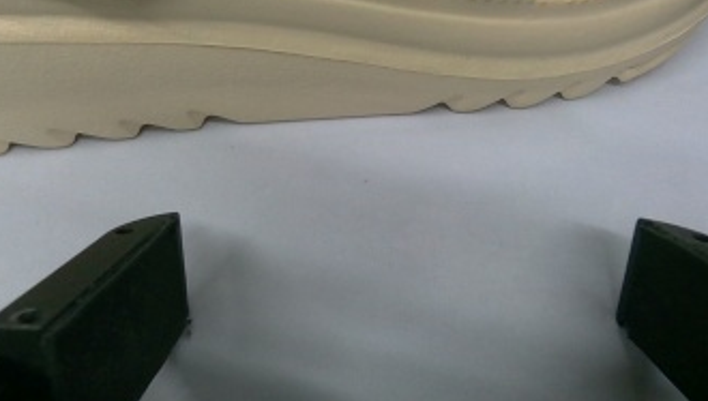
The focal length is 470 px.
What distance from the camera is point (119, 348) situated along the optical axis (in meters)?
0.063

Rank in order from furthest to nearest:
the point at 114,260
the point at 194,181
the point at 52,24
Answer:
the point at 194,181, the point at 52,24, the point at 114,260

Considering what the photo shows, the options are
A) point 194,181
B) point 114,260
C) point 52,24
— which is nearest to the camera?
point 114,260

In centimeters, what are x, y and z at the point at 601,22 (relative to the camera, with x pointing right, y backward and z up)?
(5.7, -10.7, 4.1)

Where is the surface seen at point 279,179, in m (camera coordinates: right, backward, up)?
(-0.018, -0.116, 0.005)

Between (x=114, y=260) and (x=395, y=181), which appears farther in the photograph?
(x=395, y=181)

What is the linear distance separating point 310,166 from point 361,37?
35mm

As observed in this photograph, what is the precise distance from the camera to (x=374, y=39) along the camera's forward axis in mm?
100

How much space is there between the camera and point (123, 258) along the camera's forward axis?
6.5 cm

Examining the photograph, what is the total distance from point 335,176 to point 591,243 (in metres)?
0.063

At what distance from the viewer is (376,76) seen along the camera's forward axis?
10.8 centimetres

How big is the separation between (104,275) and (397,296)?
62 millimetres

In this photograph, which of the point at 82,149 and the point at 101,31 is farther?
the point at 82,149

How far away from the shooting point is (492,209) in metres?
0.114

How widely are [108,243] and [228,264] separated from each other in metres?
0.037

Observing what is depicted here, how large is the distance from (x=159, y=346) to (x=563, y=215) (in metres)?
0.093

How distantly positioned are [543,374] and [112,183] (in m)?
0.108

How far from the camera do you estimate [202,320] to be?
0.101 metres

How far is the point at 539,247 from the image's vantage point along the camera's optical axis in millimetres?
110

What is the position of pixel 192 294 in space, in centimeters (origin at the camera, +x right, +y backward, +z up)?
(-3.6, -10.3, -2.1)

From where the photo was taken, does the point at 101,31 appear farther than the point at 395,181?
No

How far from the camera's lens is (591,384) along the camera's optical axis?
97mm

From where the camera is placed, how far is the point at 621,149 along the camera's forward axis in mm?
121
